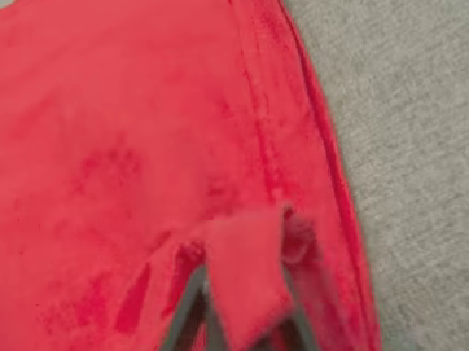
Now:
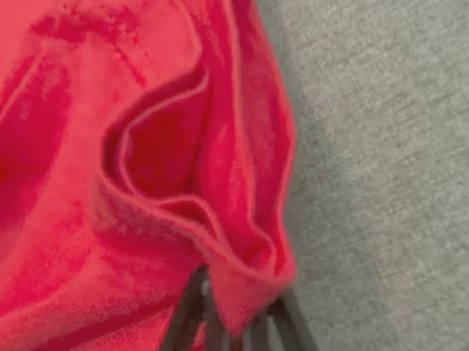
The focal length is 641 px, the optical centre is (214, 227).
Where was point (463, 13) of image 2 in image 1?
out of view
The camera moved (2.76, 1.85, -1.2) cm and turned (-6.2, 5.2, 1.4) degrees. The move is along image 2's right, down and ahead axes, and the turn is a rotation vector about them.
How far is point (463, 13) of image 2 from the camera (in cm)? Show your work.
Match in image 1: out of view, so can't triangulate
Estimated depth ≈ 12.9 cm
